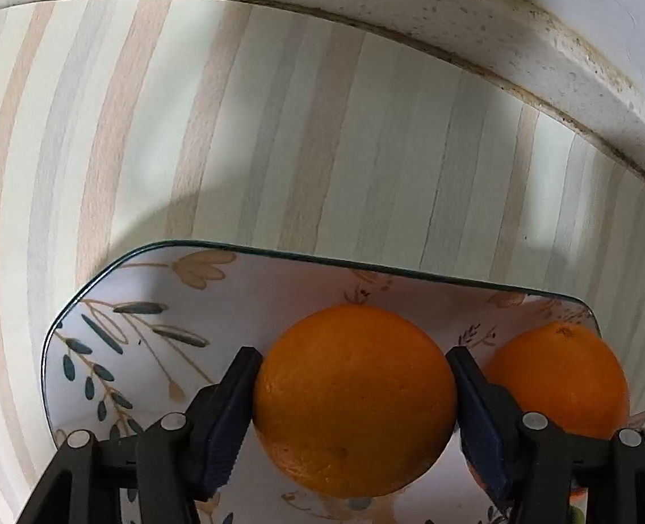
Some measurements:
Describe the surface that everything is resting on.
It is a pale surface with beige, pinkish-brown and grey stripes.

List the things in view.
Two oranges, a patterned plate, a striped surface, black gripper fingers

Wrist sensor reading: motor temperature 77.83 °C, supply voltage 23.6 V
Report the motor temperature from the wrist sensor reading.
The motor temperature is 77.83 °C.

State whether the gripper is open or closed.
Open, around an orange

Which is further off, the oval patterned plate at (133, 322) or point (411, 254)?
Point (411, 254)

From where the camera is, is point (405, 216) the more distant one compared to the bigger orange at (559, 379)?
Yes

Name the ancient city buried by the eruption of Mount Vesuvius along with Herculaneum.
Pompeii

